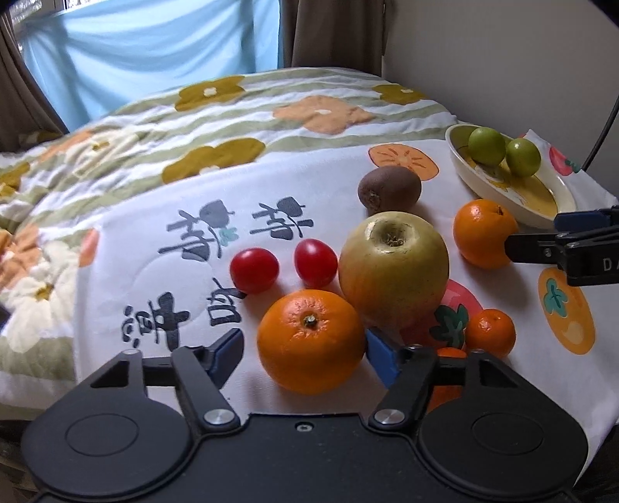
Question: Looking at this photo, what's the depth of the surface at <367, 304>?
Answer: ~16.1 centimetres

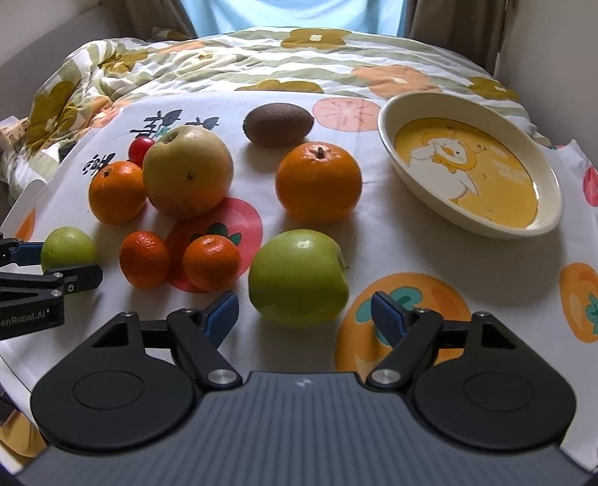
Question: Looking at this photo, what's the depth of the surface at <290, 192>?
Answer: ~18.5 centimetres

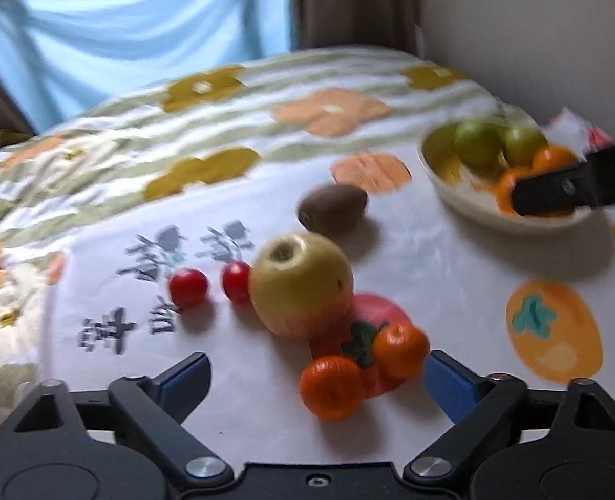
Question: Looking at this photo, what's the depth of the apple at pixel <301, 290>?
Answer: ~23.8 centimetres

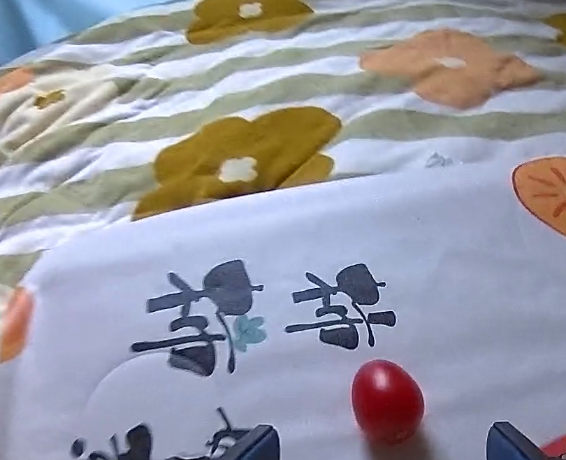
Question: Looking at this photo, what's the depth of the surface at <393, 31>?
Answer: ~92.5 centimetres

